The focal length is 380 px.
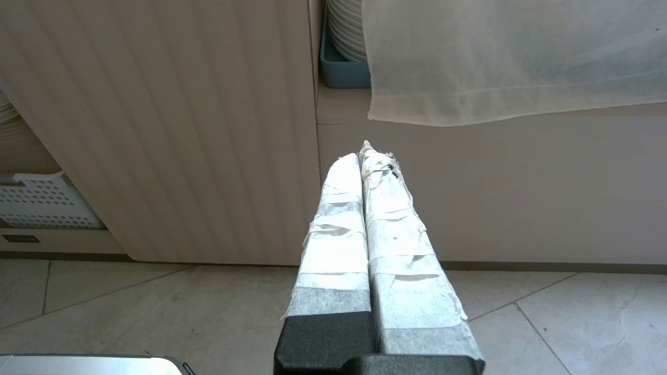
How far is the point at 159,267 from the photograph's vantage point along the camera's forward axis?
815mm

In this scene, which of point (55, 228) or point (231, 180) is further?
point (55, 228)

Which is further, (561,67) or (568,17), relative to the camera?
(561,67)

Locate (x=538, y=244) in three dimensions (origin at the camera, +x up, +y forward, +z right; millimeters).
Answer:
(-105, 698, 375)

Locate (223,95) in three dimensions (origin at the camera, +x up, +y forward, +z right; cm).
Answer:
(11.3, 46.6, -13.7)

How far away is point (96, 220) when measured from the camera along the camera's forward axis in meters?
0.740

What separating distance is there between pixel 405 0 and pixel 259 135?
0.807 feet

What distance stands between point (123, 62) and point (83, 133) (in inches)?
5.95

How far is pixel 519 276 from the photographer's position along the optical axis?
30.37 inches

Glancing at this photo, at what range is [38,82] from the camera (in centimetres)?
46.1

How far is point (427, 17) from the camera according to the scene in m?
0.443

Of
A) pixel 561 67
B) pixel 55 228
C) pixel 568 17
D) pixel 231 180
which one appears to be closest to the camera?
pixel 568 17

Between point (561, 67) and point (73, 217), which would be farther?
point (73, 217)

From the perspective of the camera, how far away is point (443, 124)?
0.481 meters

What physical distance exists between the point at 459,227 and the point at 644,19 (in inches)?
14.98

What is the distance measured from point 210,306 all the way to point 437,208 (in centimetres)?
47.8

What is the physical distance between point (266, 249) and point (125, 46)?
42.1 centimetres

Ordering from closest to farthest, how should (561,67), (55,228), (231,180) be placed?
(561,67) < (231,180) < (55,228)

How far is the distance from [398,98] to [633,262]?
0.605 meters

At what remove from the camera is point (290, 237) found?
27.03 inches

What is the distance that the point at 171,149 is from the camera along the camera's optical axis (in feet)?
1.762

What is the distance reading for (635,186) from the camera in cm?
57.4

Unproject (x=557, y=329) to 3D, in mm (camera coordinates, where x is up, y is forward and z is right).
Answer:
(-262, 698, 411)
